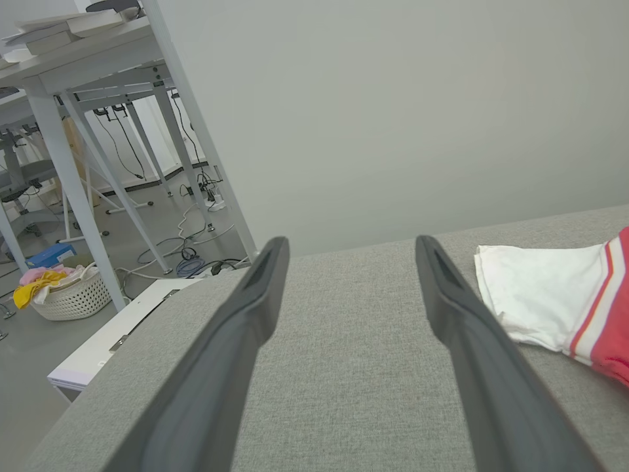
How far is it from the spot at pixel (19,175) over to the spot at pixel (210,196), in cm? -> 113.5 cm
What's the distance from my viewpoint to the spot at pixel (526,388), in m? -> 0.055 m
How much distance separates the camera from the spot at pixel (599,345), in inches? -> 7.5 in
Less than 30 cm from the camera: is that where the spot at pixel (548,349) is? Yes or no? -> yes
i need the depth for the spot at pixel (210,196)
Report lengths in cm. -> 206.4 cm
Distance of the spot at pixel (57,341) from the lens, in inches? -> 44.1 in
